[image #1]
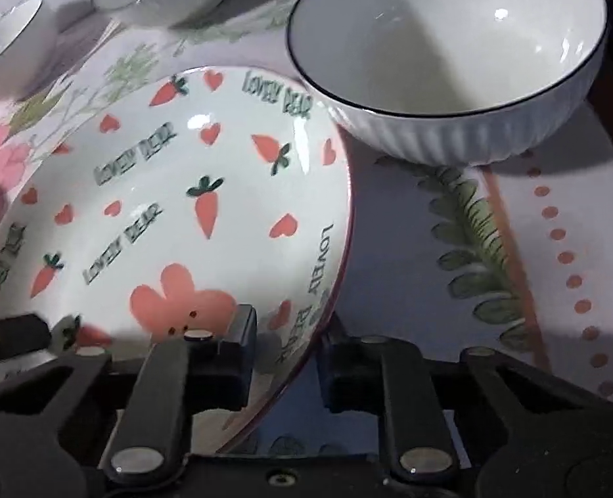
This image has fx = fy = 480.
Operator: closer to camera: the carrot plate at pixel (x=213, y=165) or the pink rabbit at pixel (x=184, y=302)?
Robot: the pink rabbit
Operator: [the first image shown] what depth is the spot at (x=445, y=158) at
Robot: 14.7 cm
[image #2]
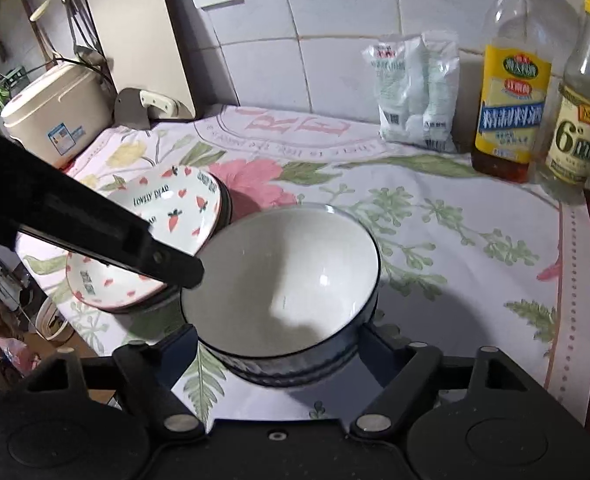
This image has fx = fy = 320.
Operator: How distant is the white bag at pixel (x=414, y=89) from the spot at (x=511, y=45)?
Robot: 13.5 cm
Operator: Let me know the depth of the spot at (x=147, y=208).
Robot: 37.4 cm
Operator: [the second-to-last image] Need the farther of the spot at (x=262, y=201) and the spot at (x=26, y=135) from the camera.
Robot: the spot at (x=26, y=135)
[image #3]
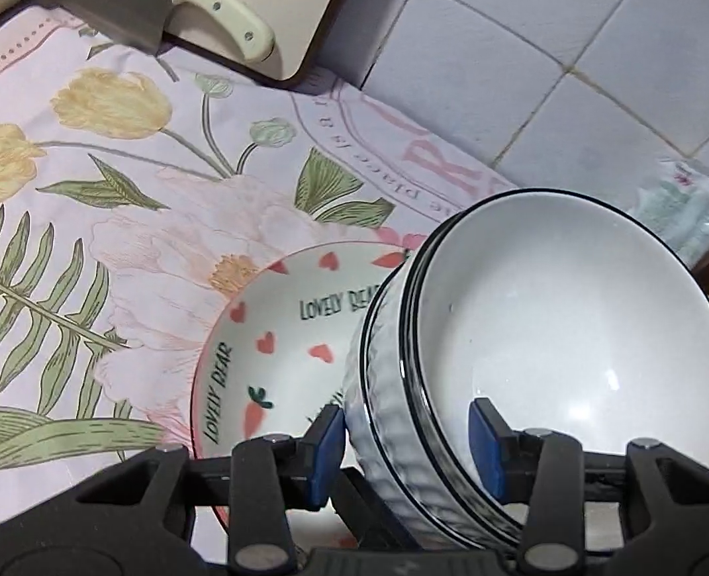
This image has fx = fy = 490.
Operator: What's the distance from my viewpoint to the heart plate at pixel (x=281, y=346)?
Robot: 23.8 cm
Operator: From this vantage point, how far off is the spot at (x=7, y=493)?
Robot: 17.1 cm
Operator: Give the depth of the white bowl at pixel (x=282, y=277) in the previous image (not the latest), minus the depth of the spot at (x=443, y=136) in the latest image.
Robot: -27.0 cm
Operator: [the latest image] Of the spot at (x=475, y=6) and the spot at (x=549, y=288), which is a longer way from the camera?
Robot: the spot at (x=475, y=6)
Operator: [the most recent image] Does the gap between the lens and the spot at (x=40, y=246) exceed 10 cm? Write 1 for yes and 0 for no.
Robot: 1
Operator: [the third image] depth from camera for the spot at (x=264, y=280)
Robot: 23.1 cm
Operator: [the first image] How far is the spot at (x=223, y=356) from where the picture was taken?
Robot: 10.1 cm
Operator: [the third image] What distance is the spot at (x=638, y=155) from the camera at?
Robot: 39.9 cm
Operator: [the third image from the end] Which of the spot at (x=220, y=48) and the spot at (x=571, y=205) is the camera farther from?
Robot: the spot at (x=220, y=48)
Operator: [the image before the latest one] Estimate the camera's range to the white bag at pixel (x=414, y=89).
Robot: 33.6 cm
